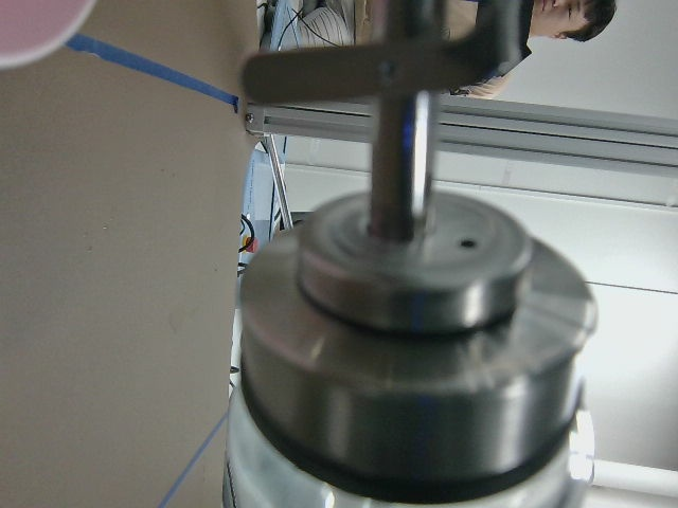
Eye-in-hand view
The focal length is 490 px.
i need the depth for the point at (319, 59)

~11.2 cm

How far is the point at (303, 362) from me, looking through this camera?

~11.5 cm

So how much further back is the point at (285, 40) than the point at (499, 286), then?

~87.1 cm

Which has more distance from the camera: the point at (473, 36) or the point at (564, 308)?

the point at (564, 308)

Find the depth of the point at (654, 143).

~51.6 cm

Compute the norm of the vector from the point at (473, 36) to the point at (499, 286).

~5.8 cm

